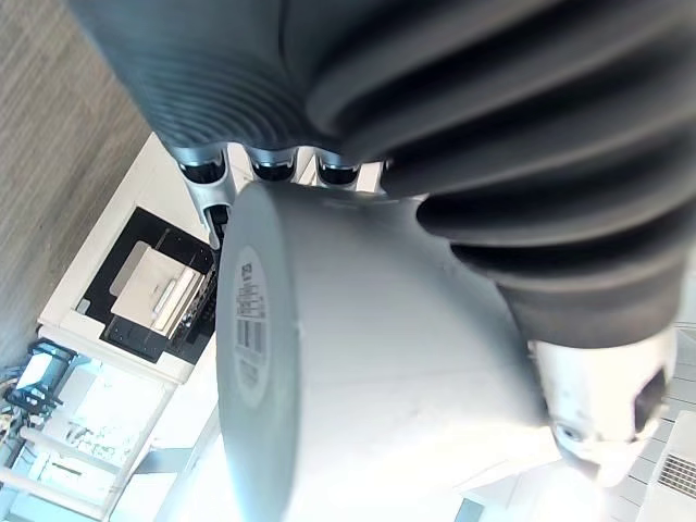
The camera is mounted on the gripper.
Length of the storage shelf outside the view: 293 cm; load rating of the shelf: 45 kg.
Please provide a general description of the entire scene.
A black and silver robotic hand with ribbed black parts extends from the top of the view around a large, pale grey cylindrical object. Behind it are a white surface with a black recessed section holding a pale item, and a brown, wood-like surface at the upper left. The lower part of the scene is very brightly lit, with white structures and some dark equipment at the left edge.
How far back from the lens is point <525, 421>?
8 cm
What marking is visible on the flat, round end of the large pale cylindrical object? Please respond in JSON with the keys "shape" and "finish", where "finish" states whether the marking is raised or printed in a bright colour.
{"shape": "rounded outline containing characters or bars", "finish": "raised, in a similar colour to the surface"}
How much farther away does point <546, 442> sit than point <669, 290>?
3 cm
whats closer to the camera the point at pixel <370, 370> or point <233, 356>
the point at pixel <370, 370>
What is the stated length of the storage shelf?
293 cm
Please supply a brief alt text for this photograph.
Robotic hand at a pale grey cylinder
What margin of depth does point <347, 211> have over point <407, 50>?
4 cm
